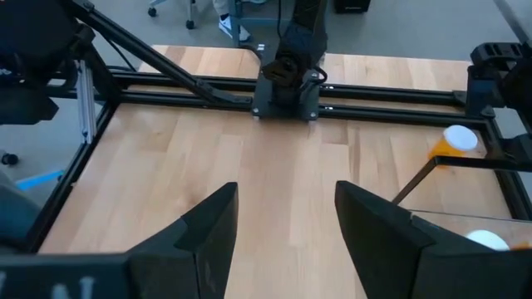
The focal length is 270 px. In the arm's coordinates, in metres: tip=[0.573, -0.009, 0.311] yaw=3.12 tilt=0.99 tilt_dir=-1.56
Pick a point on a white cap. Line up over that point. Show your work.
White cap: pixel (460, 137)
Where the gripper would land: (282, 296)
Offset right in the image ≈ 0.281 m
Offset up in the image ≈ 0.205 m
Image right, in the arm's axes = (cos(yaw), sin(yaw)) = (cos(3.12), sin(3.12)) = (-1.000, 0.022)
Image up, in the arm's axes = (-sin(yaw), cos(yaw)) = (-0.022, -1.000)
Move = offset right · image right + offset up · image up = 0.281 · (-1.000, 0.022) + 0.205 · (-0.022, -1.000) = (-0.286, -0.199) m
Goal = tip + move = (0.573, -0.009) + (-0.286, -0.199) = (0.287, -0.208) m
Length of the move = √((-0.286)² + (-0.199)²) = 0.348 m
Lined up already (within 0.02 m)? 0.348 ≥ 0.02, so no
